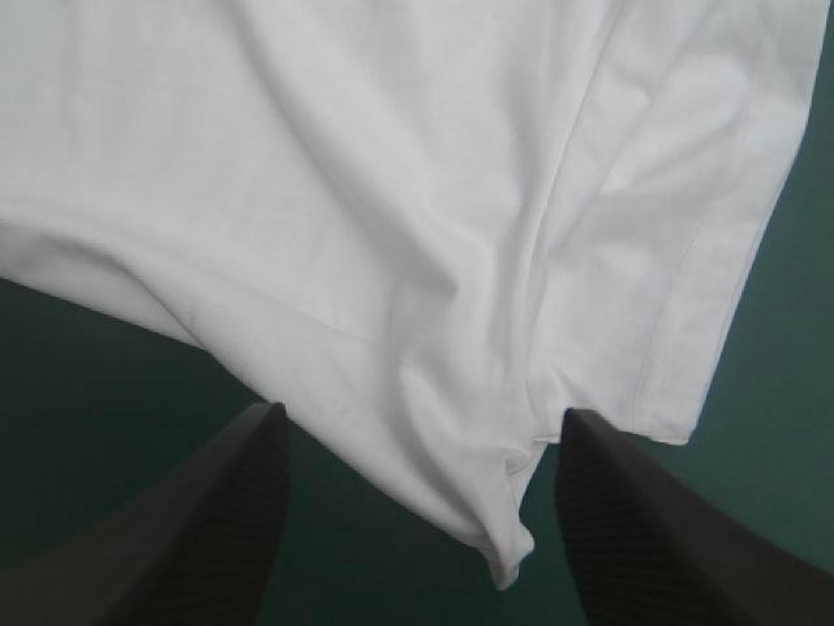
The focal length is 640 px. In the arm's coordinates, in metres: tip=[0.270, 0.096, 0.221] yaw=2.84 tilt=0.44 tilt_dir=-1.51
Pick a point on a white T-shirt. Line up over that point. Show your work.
White T-shirt: pixel (447, 222)
Where the gripper would land: (470, 385)
Gap right in the image: about -0.011 m
Gap up in the image: about 0.063 m
Image right, in the arm's axes = (cos(yaw), sin(yaw)) = (cos(2.84), sin(2.84)) = (-0.955, 0.297)
Image up, in the arm's axes = (-sin(yaw), cos(yaw)) = (-0.297, -0.955)
Move = gap right * image right + gap up * image up = -0.011 * (-0.955, 0.297) + 0.063 * (-0.297, -0.955) = (-0.008, -0.063) m
Goal = tip + move = (0.270, 0.096) + (-0.008, -0.063) = (0.262, 0.033) m
Length of the move = sqrt((-0.008)^2 + (-0.063)^2) = 0.064 m
Already lined up (within 0.02 m)? 0.064 >= 0.02, so no
